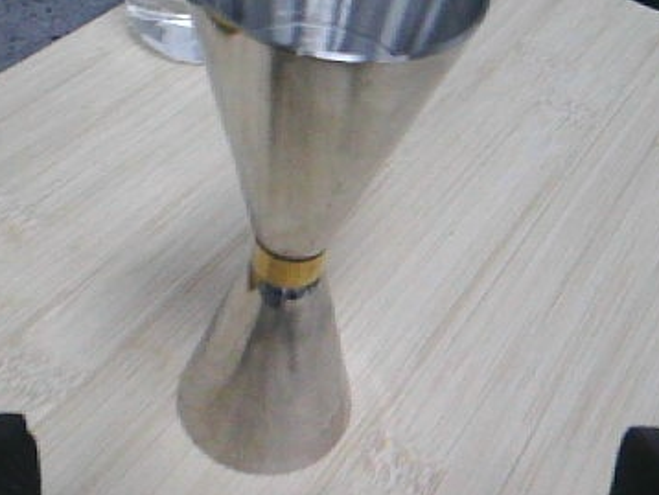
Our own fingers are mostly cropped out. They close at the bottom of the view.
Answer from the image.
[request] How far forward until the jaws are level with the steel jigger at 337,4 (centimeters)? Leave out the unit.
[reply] 6.1
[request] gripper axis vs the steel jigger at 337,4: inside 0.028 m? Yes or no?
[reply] no
